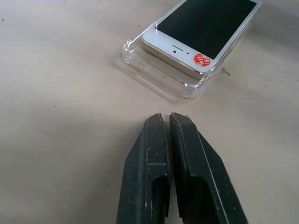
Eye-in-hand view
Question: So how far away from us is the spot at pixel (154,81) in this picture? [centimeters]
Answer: 11.7

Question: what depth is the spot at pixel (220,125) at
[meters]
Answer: 0.120

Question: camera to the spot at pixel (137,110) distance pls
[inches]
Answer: 4.7

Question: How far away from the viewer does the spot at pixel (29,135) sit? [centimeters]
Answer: 9.7

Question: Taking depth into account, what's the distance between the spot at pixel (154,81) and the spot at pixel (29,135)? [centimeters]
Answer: 7.7

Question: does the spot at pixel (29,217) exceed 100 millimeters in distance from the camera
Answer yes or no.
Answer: no

